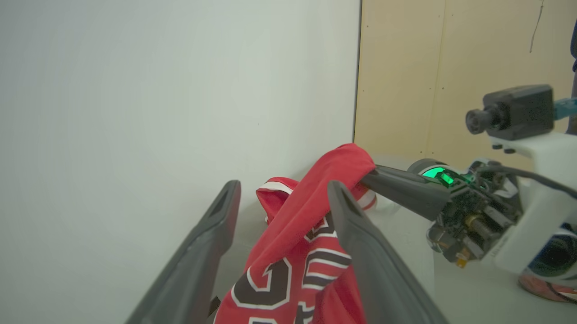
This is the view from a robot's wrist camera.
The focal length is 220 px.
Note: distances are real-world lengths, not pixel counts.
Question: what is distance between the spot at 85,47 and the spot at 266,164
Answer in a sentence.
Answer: The actual distance between the spot at 85,47 and the spot at 266,164 is close to 61.3 centimetres.

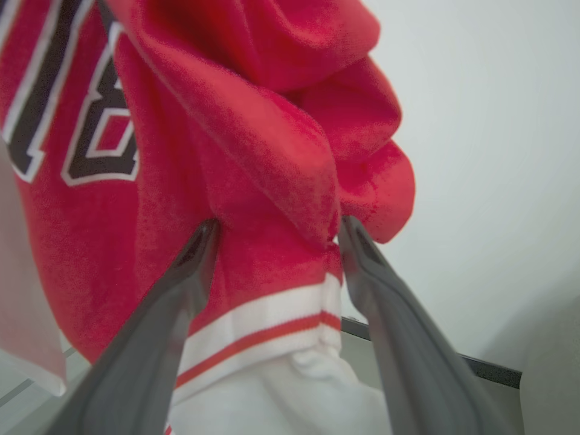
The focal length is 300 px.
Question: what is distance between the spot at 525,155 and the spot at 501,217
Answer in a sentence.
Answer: The actual distance between the spot at 525,155 and the spot at 501,217 is close to 8.0 centimetres.

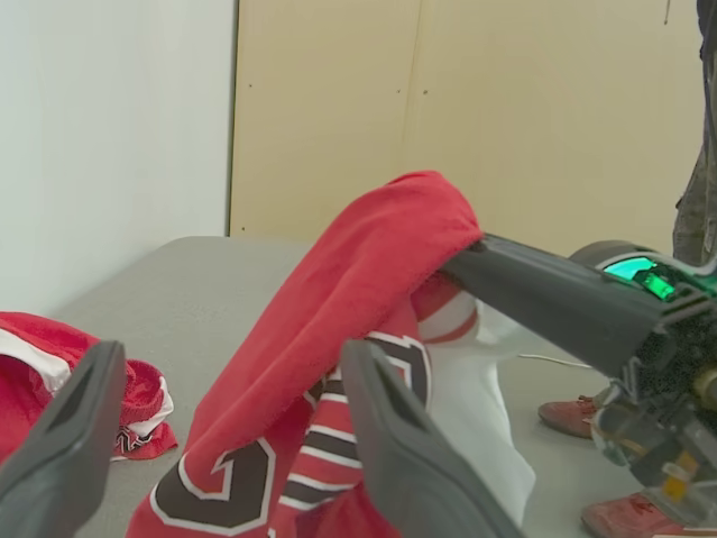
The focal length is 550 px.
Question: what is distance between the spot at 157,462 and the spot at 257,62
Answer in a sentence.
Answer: The actual distance between the spot at 157,462 and the spot at 257,62 is close to 151.5 centimetres.

